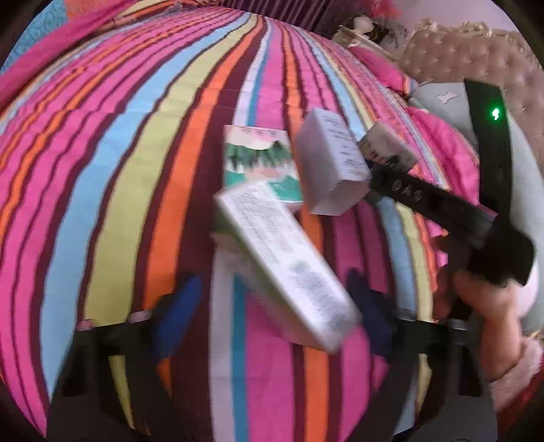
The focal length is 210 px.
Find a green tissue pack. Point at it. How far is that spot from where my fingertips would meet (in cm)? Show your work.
Where the fingertips would meet: at (271, 276), depth: about 13.1 cm
Green tissue pack: at (262, 163), depth: about 13.3 cm
Forward = object depth - fingertip depth = 13.3 - 13.1 = 0.2 cm
Right of the fingertips: about -0.6 cm
Down from the fingertips: about -7.2 cm
Distance = sqrt(forward^2 + right^2 + down^2) = sqrt(0.2^2 + (-0.6)^2 + (-7.2)^2) = 7.2 cm
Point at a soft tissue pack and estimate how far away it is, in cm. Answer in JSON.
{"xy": [388, 150], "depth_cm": 14.2}
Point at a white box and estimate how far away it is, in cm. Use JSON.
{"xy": [330, 163], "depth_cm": 13.3}
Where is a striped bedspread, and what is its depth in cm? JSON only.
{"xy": [102, 170], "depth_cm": 11.2}
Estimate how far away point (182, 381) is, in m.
0.080
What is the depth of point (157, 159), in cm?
13.2
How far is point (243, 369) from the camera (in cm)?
9.4
